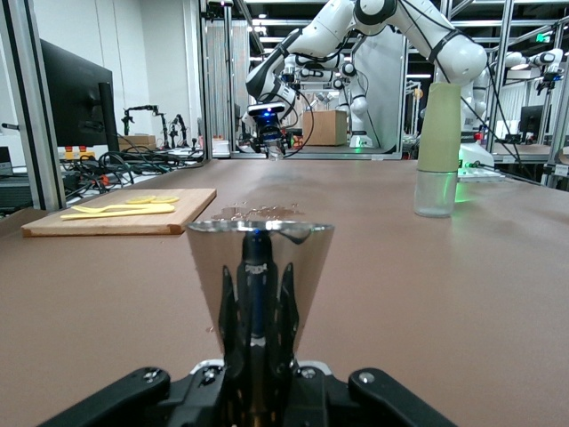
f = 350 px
How far is it from the surface at x=477, y=158 over to the surface at x=346, y=286? Around 0.924 m.
Looking at this photo, what's the depth of the surface at x=518, y=350? Maybe 0.248 m.
From where this photo was taken, how far away is the surface at x=263, y=105? I'd say 1.081 m.
Give me the range from the camera to the surface at x=346, y=286. The surface at x=346, y=286 sits about 0.354 m away.
